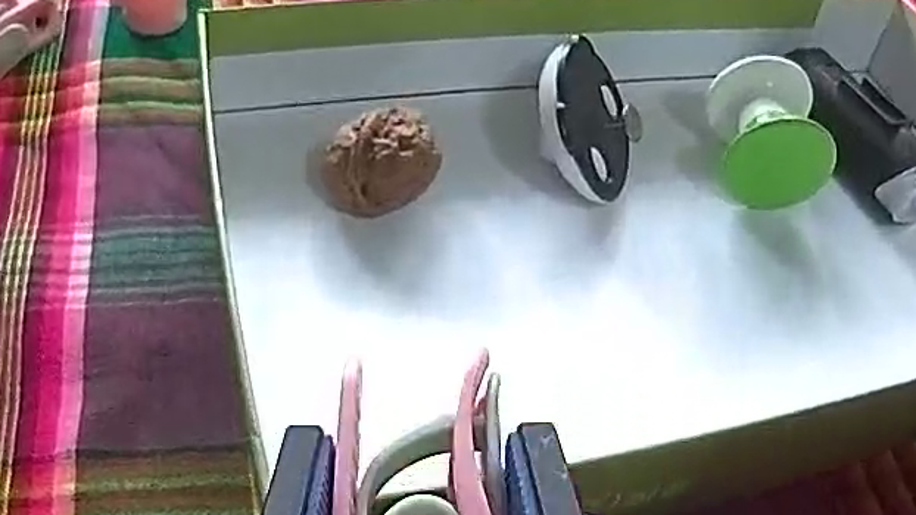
Query: Which side of the walnut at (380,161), right or left, should a spoon go if it must sit between the walnut and the pink clip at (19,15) in the picture?
Result: left
Query: Is the left half of the image free of the pink clip?
Result: no
